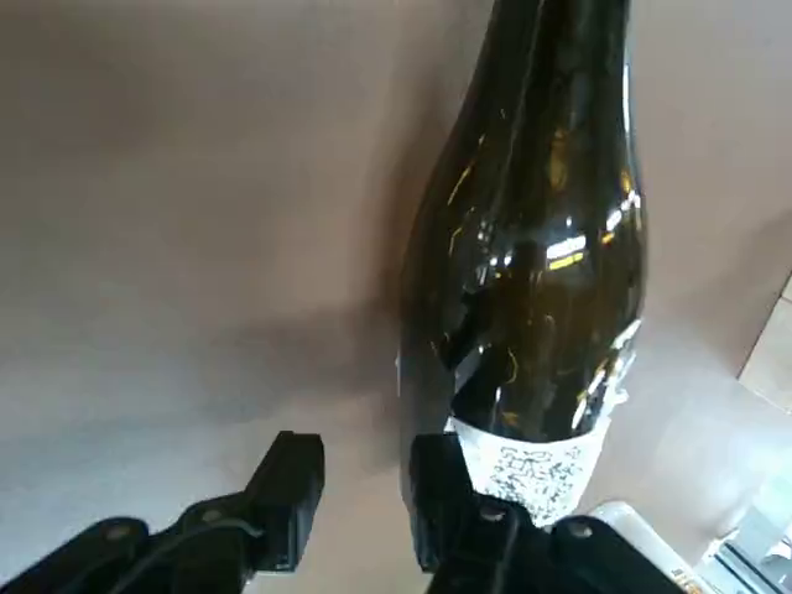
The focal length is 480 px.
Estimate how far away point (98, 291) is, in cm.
14.8
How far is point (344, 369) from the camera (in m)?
0.213
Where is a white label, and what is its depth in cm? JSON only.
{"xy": [542, 477], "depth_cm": 16.6}
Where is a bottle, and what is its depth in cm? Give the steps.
Pixel: (524, 275)
Endpoints: (406, 257), (644, 264)
Apparent span = sqrt((644 - 406)**2 + (264 - 257)**2) = 238 px
Physical span ~ 7.3 cm
Depth = focal length * physical span / apparent span = 480 * 7.3 / 238 = 14.7 cm
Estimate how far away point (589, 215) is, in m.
0.131
